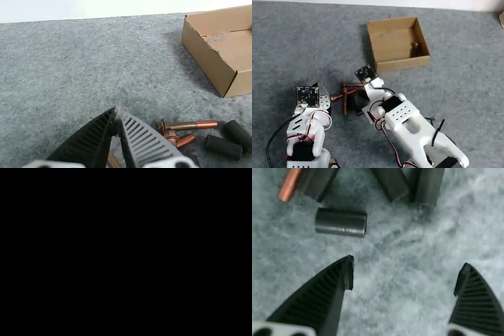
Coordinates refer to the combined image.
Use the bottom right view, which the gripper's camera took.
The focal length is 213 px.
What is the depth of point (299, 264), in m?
0.161
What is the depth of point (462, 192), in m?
0.151
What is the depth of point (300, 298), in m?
0.090
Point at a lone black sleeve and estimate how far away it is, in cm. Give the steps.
Pixel: (341, 222)
Endpoints: (314, 219), (366, 224)
Size in the image = √((366 − 314)² + (224 − 219)²) = 52 px
Actual size ≈ 3.5 cm
Distance from the camera = focal length × actual size ÷ size in the image = 213 × 3.5 ÷ 52 = 14.3 cm
